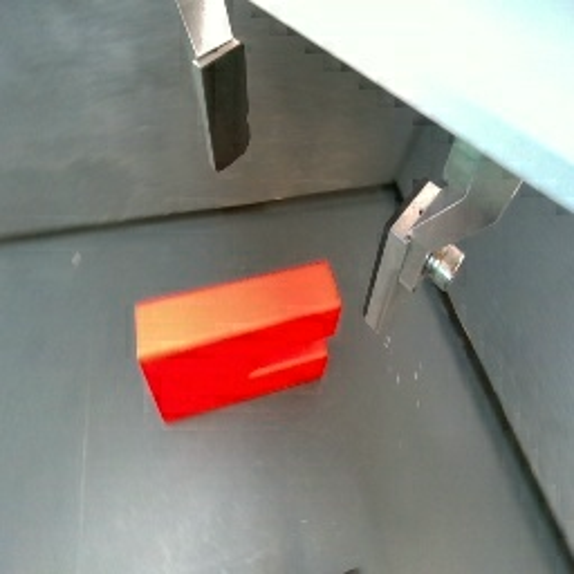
<question>how long is the thing, the red block at [220, 346]
A. 0.368m
B. 0.711m
C. 0.191m
D. 0.099m</question>
<answer>D.</answer>
<question>I'd like to know the width of the red block at [220, 346].
A. 0.063m
B. 0.030m</question>
<answer>A.</answer>
<question>How far away does the red block at [220, 346] sit from the point where this was shot?
A. 0.172m
B. 0.090m
C. 0.047m</question>
<answer>A.</answer>
